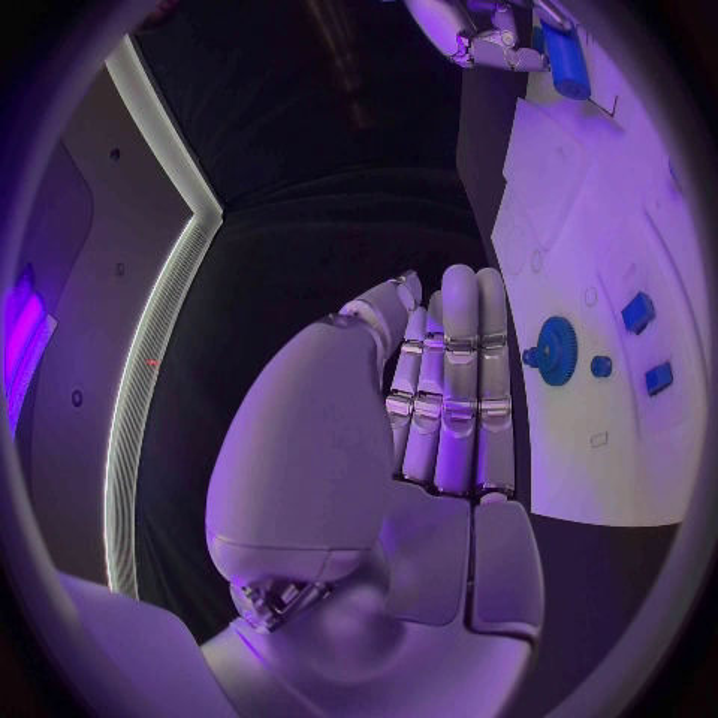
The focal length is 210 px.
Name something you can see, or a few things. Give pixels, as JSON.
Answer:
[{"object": "blue gear", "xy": [555, 352]}]

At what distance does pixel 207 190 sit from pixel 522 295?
6.940 ft

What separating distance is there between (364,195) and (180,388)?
1.162 m

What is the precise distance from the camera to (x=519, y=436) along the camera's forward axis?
10.01 inches

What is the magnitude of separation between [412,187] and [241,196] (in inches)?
52.23

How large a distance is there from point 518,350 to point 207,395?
3.252 feet

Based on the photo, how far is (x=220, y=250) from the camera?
1.076m

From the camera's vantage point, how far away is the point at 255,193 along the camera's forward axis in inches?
47.55

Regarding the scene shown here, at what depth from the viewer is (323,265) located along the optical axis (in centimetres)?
74.3

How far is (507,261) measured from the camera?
0.280m

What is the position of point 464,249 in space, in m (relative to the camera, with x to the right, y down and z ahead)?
(0.360, -0.311, 0.625)

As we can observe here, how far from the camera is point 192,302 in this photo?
974 mm

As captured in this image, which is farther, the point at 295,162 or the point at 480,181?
the point at 295,162

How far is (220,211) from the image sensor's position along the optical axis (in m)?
1.313

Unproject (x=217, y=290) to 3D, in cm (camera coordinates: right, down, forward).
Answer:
(-77.9, -29.7, 91.8)

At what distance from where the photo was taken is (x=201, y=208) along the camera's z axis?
115.5 cm

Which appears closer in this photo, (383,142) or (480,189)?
(480,189)

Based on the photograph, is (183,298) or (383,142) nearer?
(383,142)
